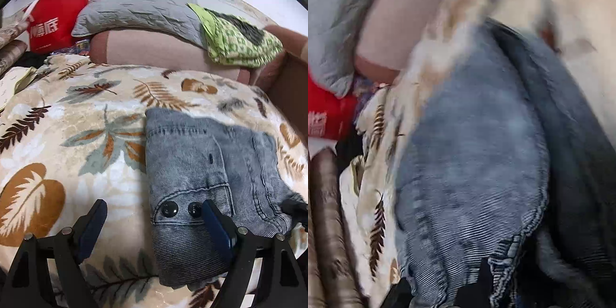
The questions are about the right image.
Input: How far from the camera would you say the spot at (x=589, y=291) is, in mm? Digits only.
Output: 77
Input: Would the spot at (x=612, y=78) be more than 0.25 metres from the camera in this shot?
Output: no
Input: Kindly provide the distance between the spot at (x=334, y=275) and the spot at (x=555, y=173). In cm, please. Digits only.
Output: 71.4
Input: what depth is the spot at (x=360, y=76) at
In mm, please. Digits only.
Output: 763
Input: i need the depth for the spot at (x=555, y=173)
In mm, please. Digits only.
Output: 110
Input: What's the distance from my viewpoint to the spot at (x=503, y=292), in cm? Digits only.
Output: 8.9
